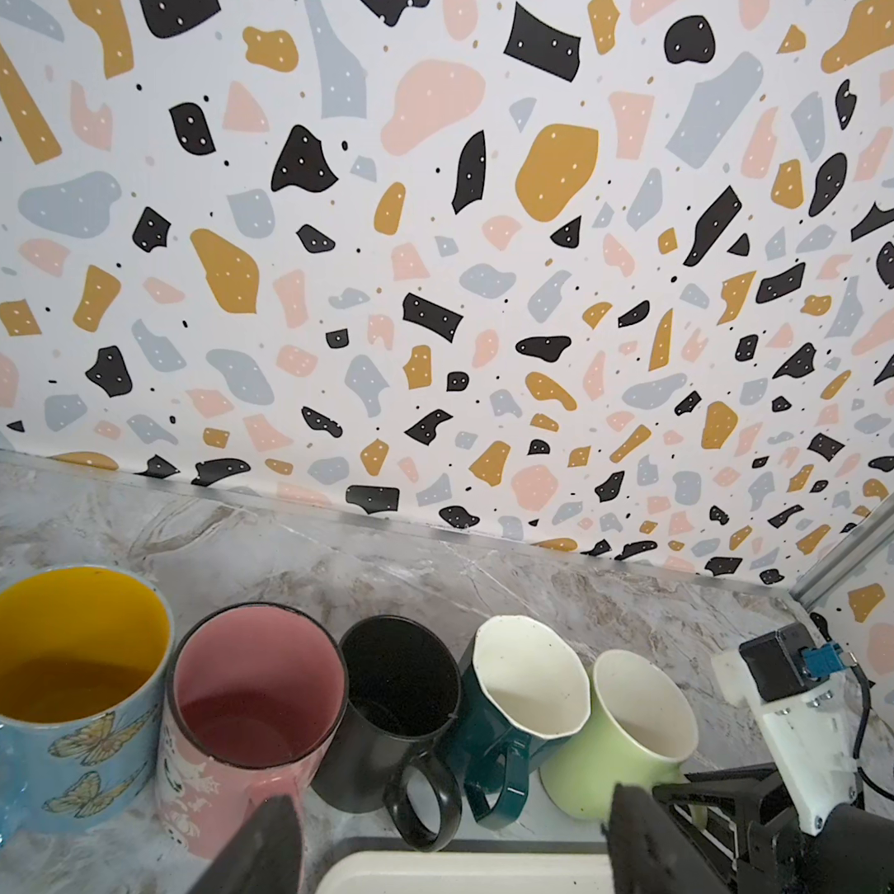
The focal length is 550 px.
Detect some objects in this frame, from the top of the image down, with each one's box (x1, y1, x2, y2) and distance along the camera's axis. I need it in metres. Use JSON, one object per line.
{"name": "pink mug", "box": [157, 603, 347, 859], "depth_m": 0.347}
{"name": "black mug", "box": [312, 615, 462, 851], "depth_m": 0.388}
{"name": "blue mug", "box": [444, 615, 591, 830], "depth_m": 0.397}
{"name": "light green mug", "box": [539, 650, 699, 821], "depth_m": 0.420}

